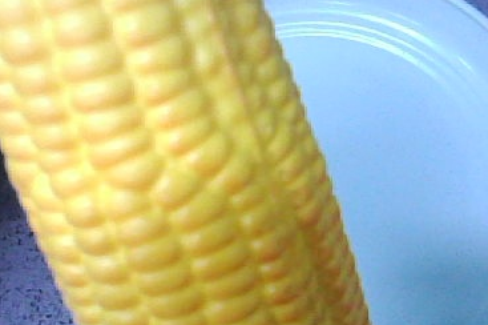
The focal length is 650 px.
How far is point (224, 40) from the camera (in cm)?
8.2
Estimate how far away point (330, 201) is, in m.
0.099
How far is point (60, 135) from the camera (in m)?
0.082
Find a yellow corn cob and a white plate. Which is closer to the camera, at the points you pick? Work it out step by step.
Yellow corn cob: pixel (130, 72), depth ≈ 7.9 cm
White plate: pixel (432, 116), depth ≈ 26.8 cm
Depths: 7.9 < 26.8
Closer to the camera: yellow corn cob
